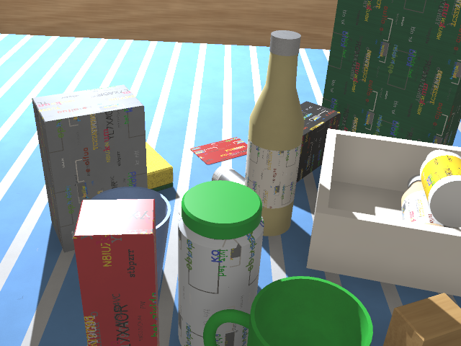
The distance between the lens and the jar at (217, 259) is 0.389m.
Relative to the camera, the box at (88, 149) sits at a depth of 0.525m.
The segment joining the jar at (217, 259) and the bottle at (443, 186) has a length of 0.265m.
In this photo, of the bottle at (443, 186) and the spot at pixel (449, 313), the more distant one is the bottle at (443, 186).
In this image, the depth of the spot at pixel (168, 257) is roughly 0.573m.
The distance separating the spot at pixel (188, 6) and the box at (88, 149) is roughly 0.749m.
A straight line from the spot at pixel (168, 257) to the spot at pixel (449, 313) would be 0.287m long.
The spot at pixel (69, 104) lies at roughly 0.525m from the camera.
